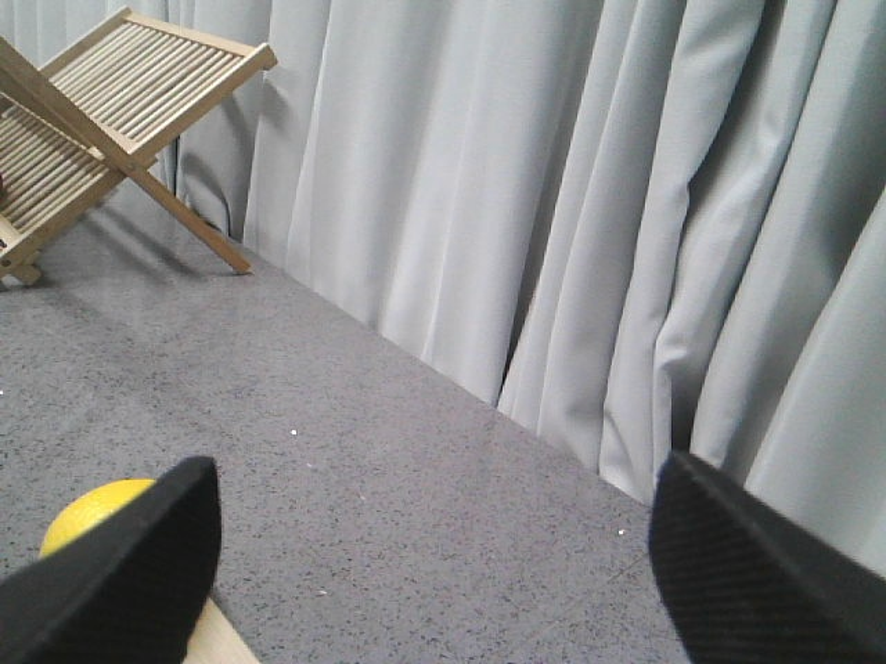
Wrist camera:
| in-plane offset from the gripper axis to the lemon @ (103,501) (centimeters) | left 15.9 / down 12.2 |
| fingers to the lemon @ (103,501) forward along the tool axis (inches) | 6.8 |
